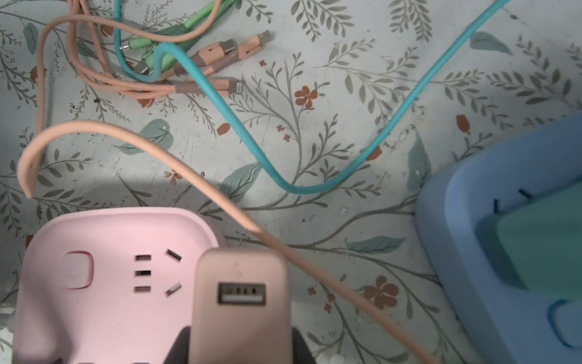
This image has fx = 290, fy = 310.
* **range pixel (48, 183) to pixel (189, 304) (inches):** 4.6
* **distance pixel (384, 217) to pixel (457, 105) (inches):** 2.9
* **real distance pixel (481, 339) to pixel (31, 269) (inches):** 8.1
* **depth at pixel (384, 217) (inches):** 6.4
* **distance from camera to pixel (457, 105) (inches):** 7.0
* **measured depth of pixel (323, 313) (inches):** 6.0
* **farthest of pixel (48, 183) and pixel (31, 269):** pixel (48, 183)
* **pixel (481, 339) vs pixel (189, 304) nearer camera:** pixel (189, 304)
